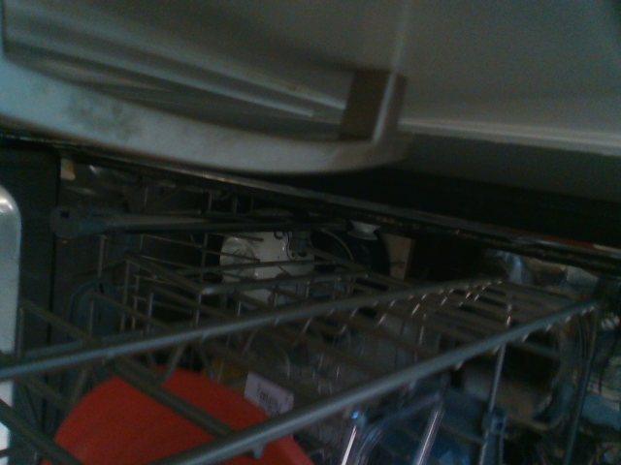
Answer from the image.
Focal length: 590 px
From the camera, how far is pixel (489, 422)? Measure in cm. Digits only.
38.3
